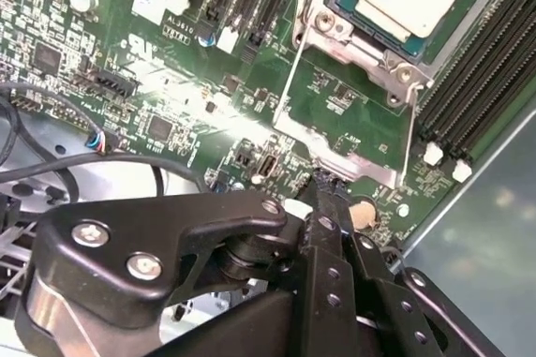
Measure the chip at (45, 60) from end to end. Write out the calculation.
Physical span ≈ 1.3 cm
Edge pixels: (41, 70), (52, 47)
Apparent span = sqrt((52 - 41)^2 + (70 - 47)^2) = 25 px
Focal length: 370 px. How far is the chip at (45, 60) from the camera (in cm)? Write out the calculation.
Depth = focal length * physical span / apparent span = 370 * 1.3 / 25 = 19.2 cm
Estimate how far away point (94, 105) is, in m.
0.189
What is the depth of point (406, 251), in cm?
23.9
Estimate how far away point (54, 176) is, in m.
0.226
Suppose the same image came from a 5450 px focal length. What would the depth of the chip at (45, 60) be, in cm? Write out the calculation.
Depth = focal length * physical span / apparent span = 5450 * 1.3 / 25 = 283.4 cm
